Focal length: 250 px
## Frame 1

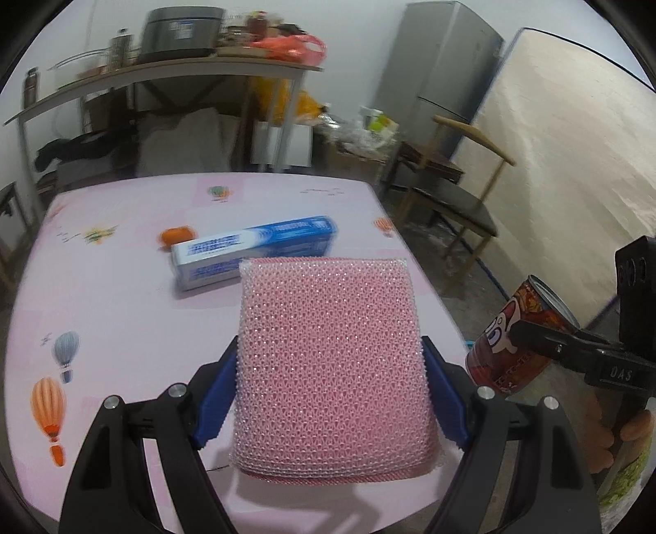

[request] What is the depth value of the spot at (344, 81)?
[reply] 1.60 metres.
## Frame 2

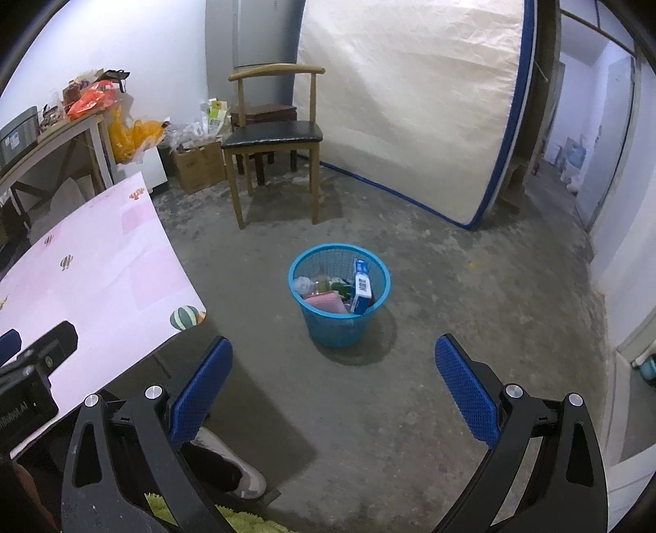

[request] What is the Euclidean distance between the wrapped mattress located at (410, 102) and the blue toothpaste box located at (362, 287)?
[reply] 1.07 metres.
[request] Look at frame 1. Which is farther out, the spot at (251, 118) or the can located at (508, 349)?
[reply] The spot at (251, 118).
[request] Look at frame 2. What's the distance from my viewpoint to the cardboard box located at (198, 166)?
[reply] 1.28 metres.
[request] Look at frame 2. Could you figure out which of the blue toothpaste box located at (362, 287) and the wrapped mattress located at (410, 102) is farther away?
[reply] The wrapped mattress.
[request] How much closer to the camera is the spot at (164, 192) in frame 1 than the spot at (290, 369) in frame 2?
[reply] 0.27 metres.
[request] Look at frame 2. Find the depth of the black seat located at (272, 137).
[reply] 0.85 metres.
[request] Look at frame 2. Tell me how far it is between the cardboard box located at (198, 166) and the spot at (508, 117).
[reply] 1.68 metres.
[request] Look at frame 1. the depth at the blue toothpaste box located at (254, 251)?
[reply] 0.27 metres.
